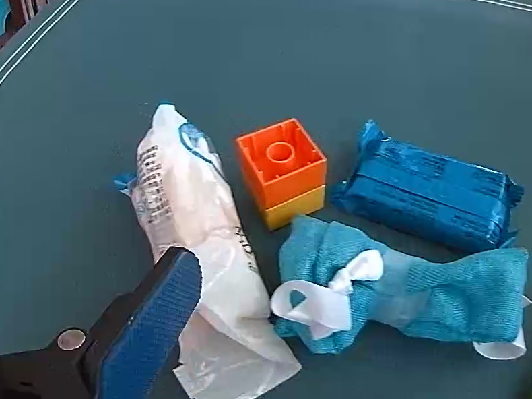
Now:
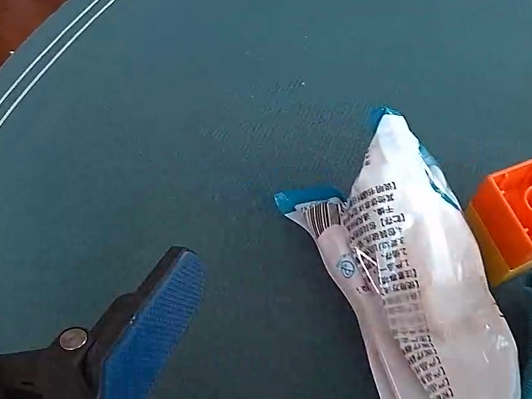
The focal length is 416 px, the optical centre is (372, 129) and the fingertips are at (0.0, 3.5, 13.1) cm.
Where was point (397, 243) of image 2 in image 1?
[157, 184]
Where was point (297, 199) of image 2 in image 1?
[127, 179]
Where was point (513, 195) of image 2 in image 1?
[258, 151]
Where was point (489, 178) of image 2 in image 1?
[238, 141]
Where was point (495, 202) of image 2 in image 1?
[243, 157]
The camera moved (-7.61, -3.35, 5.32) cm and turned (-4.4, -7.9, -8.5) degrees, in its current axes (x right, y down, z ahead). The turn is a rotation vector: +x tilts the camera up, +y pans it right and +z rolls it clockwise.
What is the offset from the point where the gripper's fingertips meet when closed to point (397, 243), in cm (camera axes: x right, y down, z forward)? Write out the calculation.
Same point in image 1: (157, 184)
Lens distortion: too large to triangulate
Depth by eye ≈ 11.5 cm
Right of the camera = (x - centre x) × depth / focal length = (397 - 372) × 11.5 / 416 = 0.7 cm
Down from the camera = (y - centre y) × depth / focal length = (243 - 129) × 11.5 / 416 = 3.2 cm
Offset = (right, down, depth) - fingertips = (0.7, 3.2, 11.5) - (0.0, 3.5, 13.1) = (0.7, -0.3, -1.6) cm
Would the fingertips close on that exact spot? yes
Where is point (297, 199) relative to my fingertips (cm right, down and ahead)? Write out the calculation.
Same point in image 1: (127, 179)
Lens distortion: too large to triangulate
Depth by eye ≈ 16.0 cm
Right of the camera = (x - centre x) × depth / focal length = (297 - 372) × 16.0 / 416 = -2.9 cm
Down from the camera = (y - centre y) × depth / focal length = (199 - 129) × 16.0 / 416 = 2.7 cm
Offset = (right, down, depth) - fingertips = (-2.9, 2.7, 16.0) - (0.0, 3.5, 13.1) = (-2.9, -0.8, 2.9) cm
Would the fingertips close on that exact spot? no
